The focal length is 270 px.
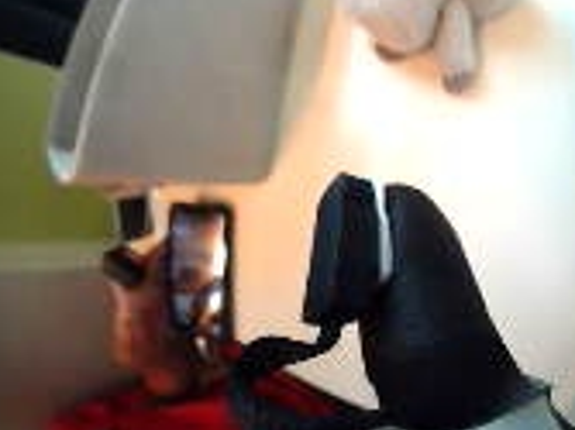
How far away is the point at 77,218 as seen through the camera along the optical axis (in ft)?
1.443

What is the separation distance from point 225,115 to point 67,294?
406 mm

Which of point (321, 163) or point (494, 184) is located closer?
point (494, 184)

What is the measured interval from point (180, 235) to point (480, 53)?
324mm

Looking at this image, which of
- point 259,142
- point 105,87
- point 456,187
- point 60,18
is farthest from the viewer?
point 60,18

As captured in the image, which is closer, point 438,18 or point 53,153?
point 438,18

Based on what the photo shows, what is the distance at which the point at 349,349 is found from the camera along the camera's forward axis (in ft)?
0.685

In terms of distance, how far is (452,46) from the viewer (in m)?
0.124

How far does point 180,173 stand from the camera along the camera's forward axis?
0.568 ft

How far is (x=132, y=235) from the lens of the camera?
384 mm

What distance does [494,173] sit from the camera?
144 millimetres

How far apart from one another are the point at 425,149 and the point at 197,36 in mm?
175

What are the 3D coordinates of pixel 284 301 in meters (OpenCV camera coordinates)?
(-0.003, 0.077, 0.241)

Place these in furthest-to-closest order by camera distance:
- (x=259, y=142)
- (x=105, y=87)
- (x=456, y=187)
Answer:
(x=259, y=142) > (x=456, y=187) > (x=105, y=87)

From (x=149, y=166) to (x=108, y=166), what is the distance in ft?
0.086

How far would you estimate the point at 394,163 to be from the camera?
7.11 inches

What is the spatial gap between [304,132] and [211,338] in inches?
9.17

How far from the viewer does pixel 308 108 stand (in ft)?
0.703

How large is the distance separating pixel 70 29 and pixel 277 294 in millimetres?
663

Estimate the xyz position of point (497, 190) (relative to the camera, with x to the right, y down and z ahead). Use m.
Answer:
(0.133, -0.006, 0.145)

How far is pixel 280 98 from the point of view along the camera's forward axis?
22.5cm

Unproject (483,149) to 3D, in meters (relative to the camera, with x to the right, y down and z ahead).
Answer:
(0.128, -0.034, 0.146)

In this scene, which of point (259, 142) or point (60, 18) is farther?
point (60, 18)
